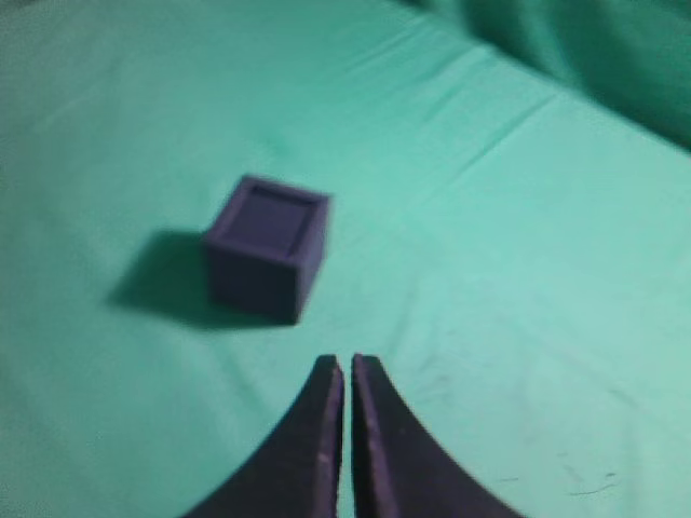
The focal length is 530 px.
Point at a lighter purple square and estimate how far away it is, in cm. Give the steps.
Position in the image: (279, 219)
Edge pixels: (241, 310), (285, 185)
Size in the image = sqrt((285 - 241)^2 + (310 - 185)^2) = 133 px
Actual size: about 11.1 cm
Depth = focal length * actual size / size in the image = 530 * 11.1 / 133 = 44.2 cm
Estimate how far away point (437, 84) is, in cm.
70.9
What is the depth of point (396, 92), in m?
0.69
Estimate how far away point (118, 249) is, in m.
0.48
